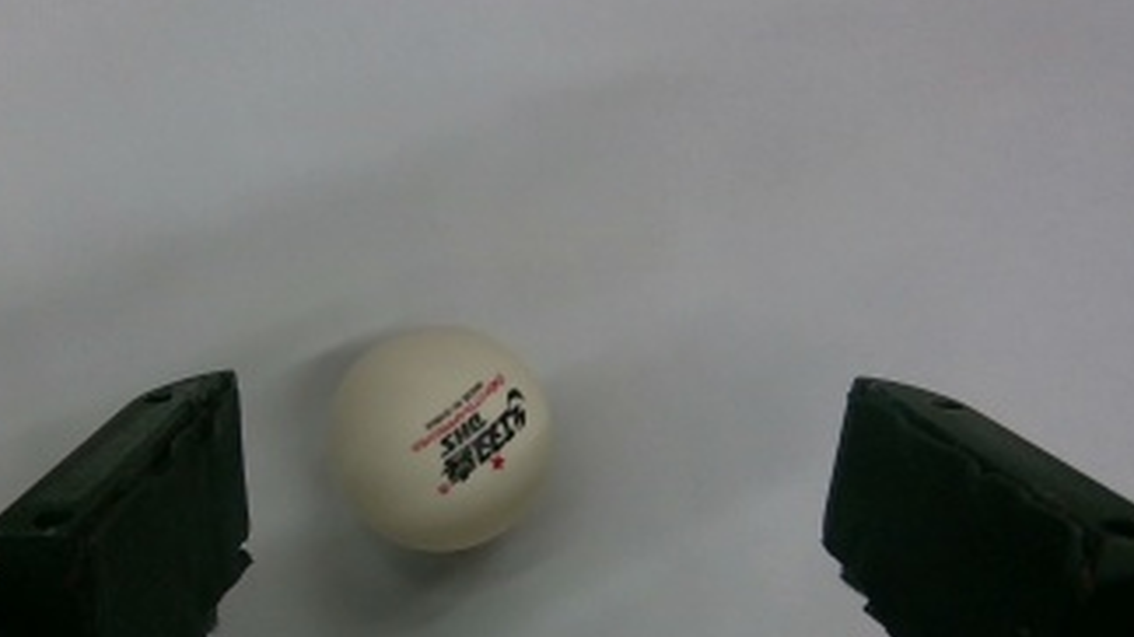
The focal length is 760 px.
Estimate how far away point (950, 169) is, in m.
0.19
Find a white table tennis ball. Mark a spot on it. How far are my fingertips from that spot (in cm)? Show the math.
Where the fingertips would meet: at (533, 442), depth: about 11.4 cm
White table tennis ball: at (439, 432), depth: about 11.7 cm
Ahead = object depth - fingertip depth = 11.7 - 11.4 = 0.3 cm
Right of the fingertips: about -1.4 cm
Down from the fingertips: about -0.1 cm
Distance = sqrt(ahead^2 + right^2 + down^2) = sqrt(0.3^2 + (-1.4)^2 + (-0.1)^2) = 1.4 cm
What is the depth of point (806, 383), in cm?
16.7
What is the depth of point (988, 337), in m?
0.17
